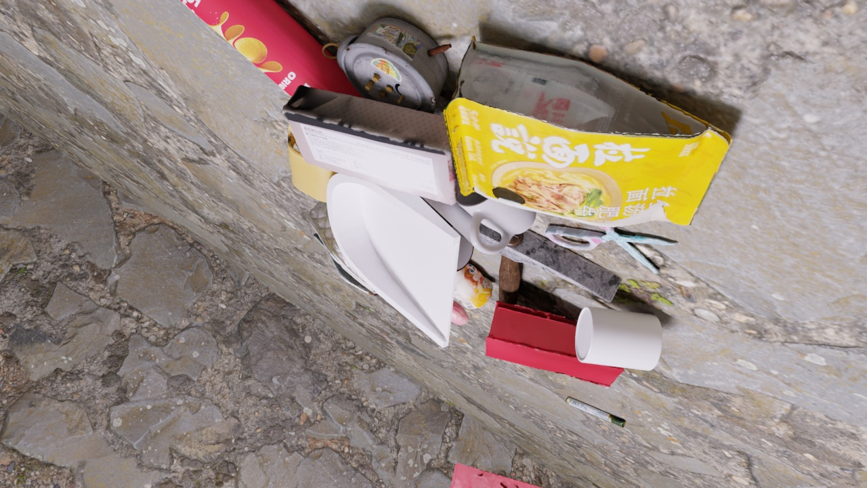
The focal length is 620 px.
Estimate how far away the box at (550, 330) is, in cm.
108.2
